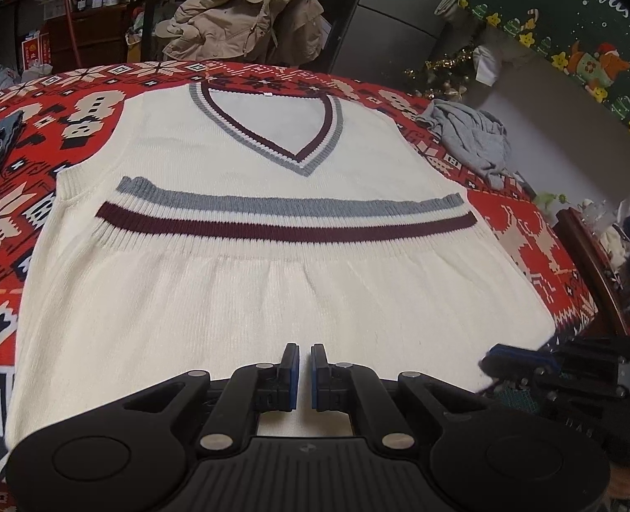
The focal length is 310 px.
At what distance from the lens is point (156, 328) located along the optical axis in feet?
0.487

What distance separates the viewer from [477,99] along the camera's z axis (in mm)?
1220

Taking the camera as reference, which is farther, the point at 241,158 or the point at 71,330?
the point at 241,158

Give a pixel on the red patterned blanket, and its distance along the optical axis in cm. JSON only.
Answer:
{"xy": [529, 240], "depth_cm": 36.9}

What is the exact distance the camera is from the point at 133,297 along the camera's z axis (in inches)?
6.02

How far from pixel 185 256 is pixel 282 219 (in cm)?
7.7

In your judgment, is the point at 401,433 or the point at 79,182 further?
the point at 79,182

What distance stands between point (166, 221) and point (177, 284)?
0.164 feet

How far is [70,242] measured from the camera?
153mm

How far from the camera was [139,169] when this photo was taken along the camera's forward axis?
0.214m

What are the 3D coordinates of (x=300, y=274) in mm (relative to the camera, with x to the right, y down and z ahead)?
(-10, 12, 202)

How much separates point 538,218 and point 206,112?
0.530 meters

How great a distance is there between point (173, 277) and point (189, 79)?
1.134 feet

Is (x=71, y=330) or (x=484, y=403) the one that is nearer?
(x=484, y=403)

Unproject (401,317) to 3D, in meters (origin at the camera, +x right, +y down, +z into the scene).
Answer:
(0.060, 0.042, 0.205)

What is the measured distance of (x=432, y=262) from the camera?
249 mm

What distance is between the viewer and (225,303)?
17.3cm

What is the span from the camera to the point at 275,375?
0.106m
